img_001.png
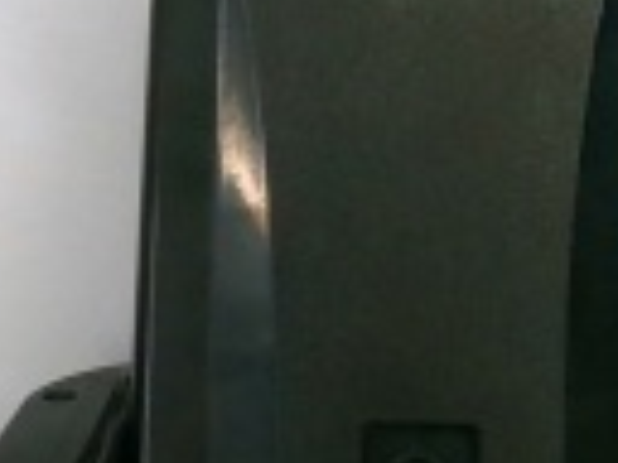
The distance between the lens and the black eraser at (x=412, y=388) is 76 millimeters.
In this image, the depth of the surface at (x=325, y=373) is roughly 77 millimeters.
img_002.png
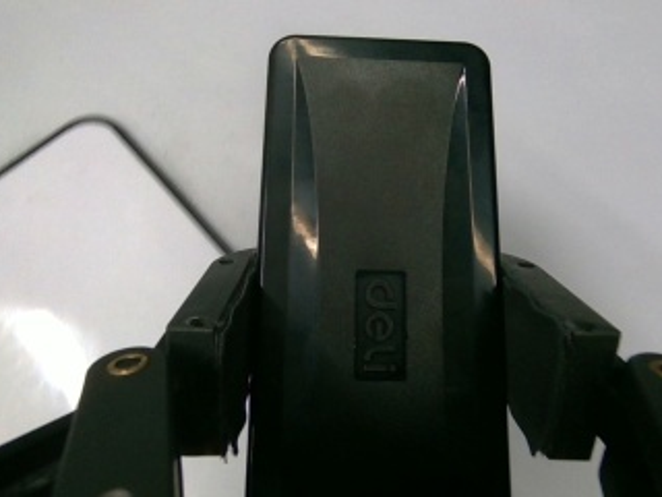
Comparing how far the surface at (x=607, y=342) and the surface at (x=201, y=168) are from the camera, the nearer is the surface at (x=607, y=342).
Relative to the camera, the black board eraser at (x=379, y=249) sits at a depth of 78 millimeters.
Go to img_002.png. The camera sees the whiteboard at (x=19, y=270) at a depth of 188 millimeters.
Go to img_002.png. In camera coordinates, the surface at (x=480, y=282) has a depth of 78 millimeters.
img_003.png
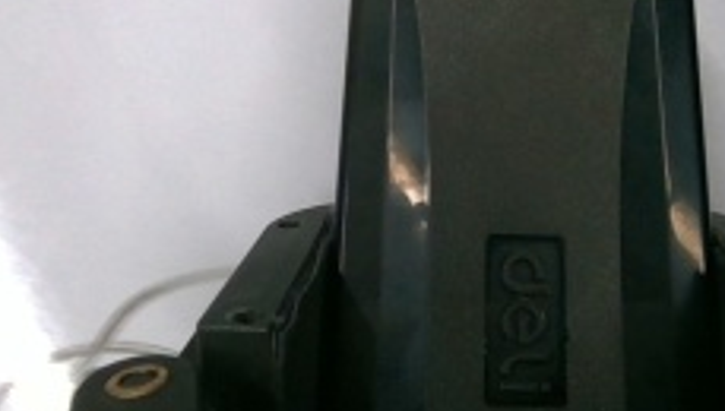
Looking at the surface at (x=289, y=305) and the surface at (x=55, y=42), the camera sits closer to the surface at (x=289, y=305).
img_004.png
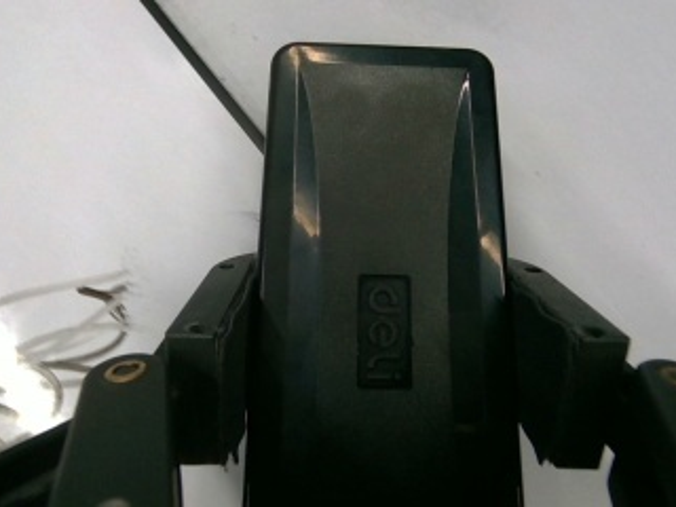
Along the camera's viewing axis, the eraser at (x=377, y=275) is 77 millimeters out.
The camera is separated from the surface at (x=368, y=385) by 73 millimeters.
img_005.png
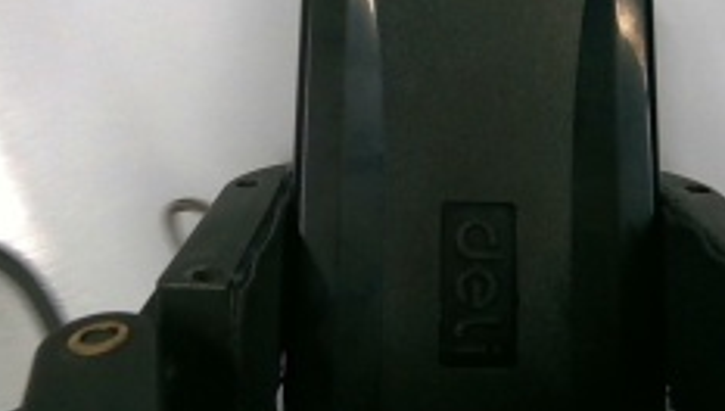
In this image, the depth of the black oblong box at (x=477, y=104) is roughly 78 millimeters.
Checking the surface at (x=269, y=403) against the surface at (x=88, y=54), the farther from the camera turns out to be the surface at (x=88, y=54).
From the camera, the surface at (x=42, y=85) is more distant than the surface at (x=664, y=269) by 38 millimeters.
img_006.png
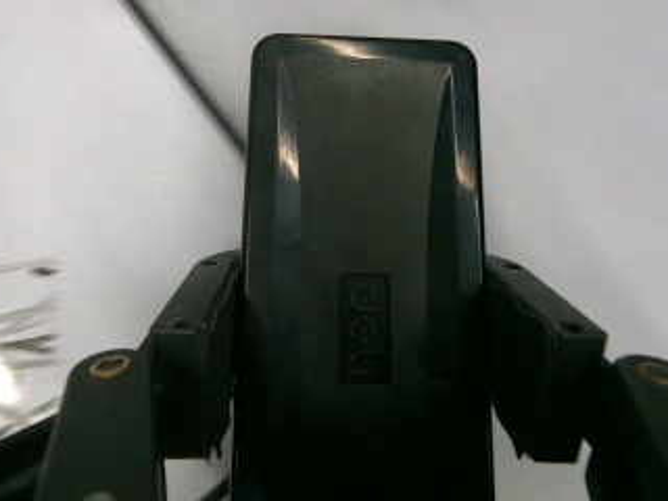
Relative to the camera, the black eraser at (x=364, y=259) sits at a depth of 79 millimeters.
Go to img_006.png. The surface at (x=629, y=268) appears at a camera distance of 150 millimeters.
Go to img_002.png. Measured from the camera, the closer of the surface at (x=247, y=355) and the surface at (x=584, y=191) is the surface at (x=247, y=355).
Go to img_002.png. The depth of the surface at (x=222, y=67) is 227 millimeters.
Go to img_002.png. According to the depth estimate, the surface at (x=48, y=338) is 176 millimeters from the camera.
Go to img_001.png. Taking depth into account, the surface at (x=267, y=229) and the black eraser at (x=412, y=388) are 16 millimeters apart.
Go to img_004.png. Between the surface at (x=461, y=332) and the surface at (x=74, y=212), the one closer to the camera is the surface at (x=461, y=332).
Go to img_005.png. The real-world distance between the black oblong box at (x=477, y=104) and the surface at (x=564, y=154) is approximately 12 millimeters.
